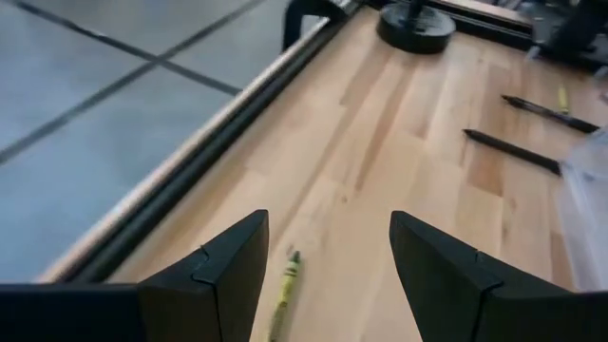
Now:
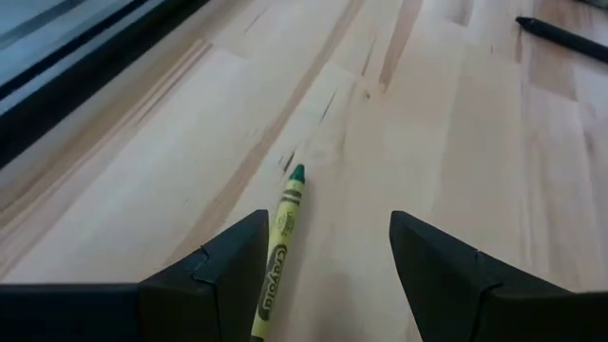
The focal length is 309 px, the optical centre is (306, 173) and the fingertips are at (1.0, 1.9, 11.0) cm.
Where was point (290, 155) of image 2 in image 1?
[291, 244]
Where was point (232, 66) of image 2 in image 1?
[257, 184]
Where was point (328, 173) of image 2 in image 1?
[315, 256]
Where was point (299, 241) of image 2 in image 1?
[295, 302]
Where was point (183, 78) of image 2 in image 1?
[228, 193]
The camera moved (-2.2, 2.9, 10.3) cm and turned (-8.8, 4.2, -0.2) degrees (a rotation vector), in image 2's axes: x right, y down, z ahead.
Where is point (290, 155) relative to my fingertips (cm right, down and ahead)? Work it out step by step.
Same point in image 1: (291, 244)
Lens distortion: small
With the camera's turn undone = (291, 244) rotated by (8.8, -4.2, 0.2) degrees = (269, 196)
Parallax in y = 196 − 155 = 41 px
Pixels from centre = 196 − 173 = 23 px
Depth = (focal length × move down − pixels from centre × move ahead) ÷ parallax = (309 × 2.9 − 23 × 10.3) ÷ 41 = (896.1 − 236.9) ÷ 41 = 659.2 ÷ 41 = 16.1 cm
Right of the camera = (x − centre x) × depth ÷ focal length = (290 − 306) × 16.1 ÷ 309 = -0.8 cm
Down from the camera = (y − centre y) × depth ÷ focal length = (155 − 173) × 16.1 ÷ 309 = -0.9 cm
From the fingertips = (right, down, depth) − fingertips = (-0.8, -0.9, 16.1) − (1.0, 1.9, 11.0) = (-1.8, -2.8, 5.1) cm
Between the fingers? no
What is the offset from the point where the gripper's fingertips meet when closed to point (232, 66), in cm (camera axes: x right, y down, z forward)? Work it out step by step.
Same point in image 1: (257, 184)
Lens distortion: small
With the camera's turn undone = (257, 184) rotated by (8.8, -4.2, 0.2) degrees = (233, 136)
Parallax in y = 136 − 66 = 70 px
Pixels from centre = 136 − 173 = -37 px
Depth = (focal length × move down − pixels from centre × move ahead) ÷ parallax = (309 × 2.9 − (-37) × 10.3) ÷ 70 = (896.1 − (-381.1)) ÷ 70 = 1277.2 ÷ 70 = 18.2 cm
Right of the camera = (x − centre x) × depth ÷ focal length = (232 − 306) × 18.2 ÷ 309 = -4.4 cm
Down from the camera = (y − centre y) × depth ÷ focal length = (66 − 173) × 18.2 ÷ 309 = -6.3 cm
From the fingertips = (right, down, depth) − fingertips = (-4.4, -6.3, 18.2) − (1.0, 1.9, 11.0) = (-5.4, -8.2, 7.2) cm
Between the fingers? no
